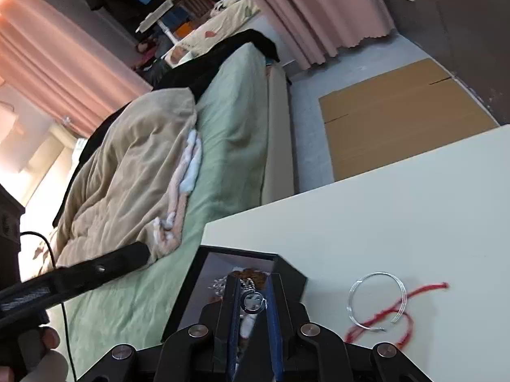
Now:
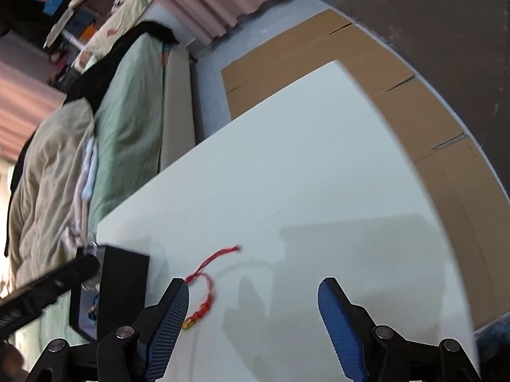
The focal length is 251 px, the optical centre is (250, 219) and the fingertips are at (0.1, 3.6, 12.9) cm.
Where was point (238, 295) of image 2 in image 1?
[446, 339]
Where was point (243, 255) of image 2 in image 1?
[449, 295]
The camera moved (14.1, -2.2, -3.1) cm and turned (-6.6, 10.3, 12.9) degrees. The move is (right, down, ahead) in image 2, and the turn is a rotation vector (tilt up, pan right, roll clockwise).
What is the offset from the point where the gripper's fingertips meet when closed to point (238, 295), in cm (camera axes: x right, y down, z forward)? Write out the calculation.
Match in image 1: (446, 339)
Lens distortion: too large to triangulate
Estimated depth ≈ 19.4 cm
Right of the camera ≈ -1.0 cm
Down from the camera ≈ 6.1 cm
From the fingertips = (right, down, depth) − fingertips = (-1.0, 6.1, 19.4) − (0.1, 3.6, 12.9) = (-1.1, 2.5, 6.5) cm
Between the fingers? no
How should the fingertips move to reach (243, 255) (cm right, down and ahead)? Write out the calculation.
Match in image 1: (449, 295)
Lens distortion: too large to triangulate
Estimated depth ≈ 20.2 cm
Right of the camera = (x − centre x) × depth ÷ focal length = (243 − 250) × 20.2 ÷ 251 = -0.6 cm
Down from the camera = (y − centre y) × depth ÷ focal length = (255 − 219) × 20.2 ÷ 251 = 2.9 cm
From the fingertips = (right, down, depth) − fingertips = (-0.6, 2.9, 20.2) − (0.1, 3.6, 12.9) = (-0.7, -0.7, 7.3) cm
Between the fingers? no
